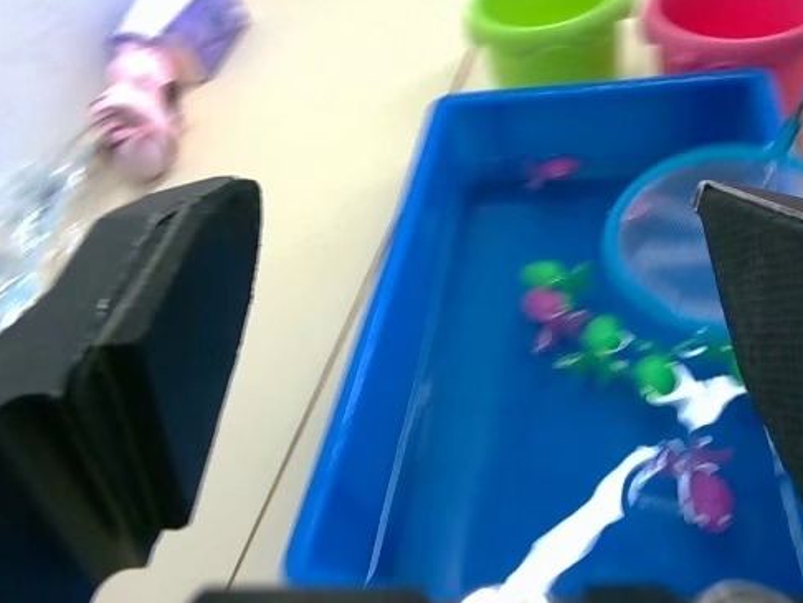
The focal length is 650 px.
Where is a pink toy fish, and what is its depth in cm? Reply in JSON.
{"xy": [547, 306], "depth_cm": 32.2}
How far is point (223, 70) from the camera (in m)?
0.648
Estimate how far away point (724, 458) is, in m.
0.260
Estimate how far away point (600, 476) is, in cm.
26.7
